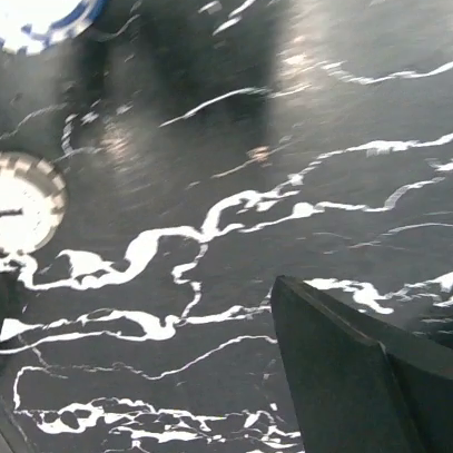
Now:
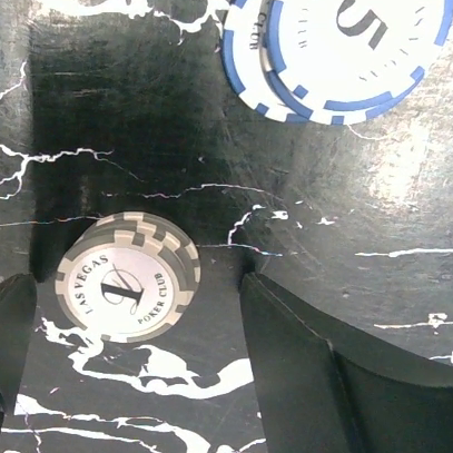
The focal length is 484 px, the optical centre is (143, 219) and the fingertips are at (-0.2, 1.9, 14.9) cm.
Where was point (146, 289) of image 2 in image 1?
[23, 205]
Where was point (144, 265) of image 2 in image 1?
[11, 188]
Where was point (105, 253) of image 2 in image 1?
out of view
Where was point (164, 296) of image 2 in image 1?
[37, 206]
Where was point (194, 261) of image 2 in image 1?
[49, 173]
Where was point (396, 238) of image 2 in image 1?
[181, 102]
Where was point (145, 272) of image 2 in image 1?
[15, 193]
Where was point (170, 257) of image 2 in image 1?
[25, 177]
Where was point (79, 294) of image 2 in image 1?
out of view
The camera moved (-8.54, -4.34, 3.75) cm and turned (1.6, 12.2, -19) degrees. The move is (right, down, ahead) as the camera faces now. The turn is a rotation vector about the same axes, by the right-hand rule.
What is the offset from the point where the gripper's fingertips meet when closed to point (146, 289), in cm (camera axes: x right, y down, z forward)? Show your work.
In image 1: (23, 205)
Lens distortion: small
Without the rotation = (23, 205) rotated by (-1.6, -12.2, 19) degrees = (-82, 159)
Parallax in x = -82 - 146 = -228 px
Pixels from centre = -82 - 143 = -225 px
Depth = (focal length * move right - pixels from centre * move ahead) / parallax = (484 * (-8.54) - (-225) * 3.75) / (-228) = (-4133.36 - (-843.75)) / (-228) = -3289.61 / (-228) = 14.4 cm
Right of the camera = (x - centre x) * depth / focal length = (146 - 143) * 14.4 / 484 = 0.1 cm
Down from the camera = (y - centre y) * depth / focal length = (289 - 219) * 14.4 / 484 = 2.1 cm
Offset = (right, down, depth) - fingertips = (0.1, 2.1, 14.4) - (-0.2, 1.9, 14.9) = (0.3, 0.2, -0.5) cm
Between the fingers? yes
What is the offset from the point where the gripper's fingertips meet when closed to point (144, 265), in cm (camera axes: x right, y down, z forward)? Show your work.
In image 1: (11, 188)
Lens distortion: small
Without the rotation = (11, 188) rotated by (-1.6, -12.2, 19) degrees = (-89, 137)
Parallax in x = -89 - 144 = -233 px
Pixels from centre = -89 - 143 = -232 px
Depth = (focal length * move right - pixels from centre * move ahead) / parallax = (484 * (-8.54) - (-232) * 3.75) / (-233) = (-4133.36 - (-870)) / (-233) = -3263.36 / (-233) = 14.0 cm
Right of the camera = (x - centre x) * depth / focal length = (144 - 143) * 14.0 / 484 = 0.0 cm
Down from the camera = (y - centre y) * depth / focal length = (265 - 219) * 14.0 / 484 = 1.3 cm
Offset = (right, down, depth) - fingertips = (0.0, 1.3, 14.0) - (-0.2, 1.9, 14.9) = (0.2, -0.6, -0.9) cm
Between the fingers? maybe
